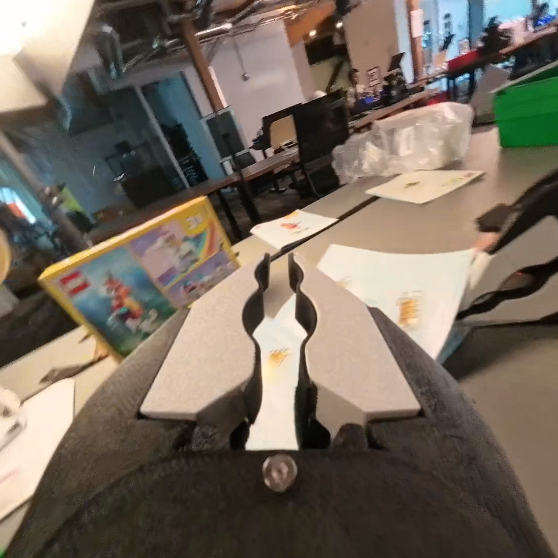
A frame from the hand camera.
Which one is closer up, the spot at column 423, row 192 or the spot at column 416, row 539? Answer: the spot at column 416, row 539
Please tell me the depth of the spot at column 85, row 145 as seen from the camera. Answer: 199.9 inches
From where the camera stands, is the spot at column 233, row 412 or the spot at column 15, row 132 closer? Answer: the spot at column 233, row 412
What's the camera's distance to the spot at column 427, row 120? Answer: 20.5 inches
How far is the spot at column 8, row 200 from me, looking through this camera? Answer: 190.2 inches
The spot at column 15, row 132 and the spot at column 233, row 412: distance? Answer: 262.7 inches
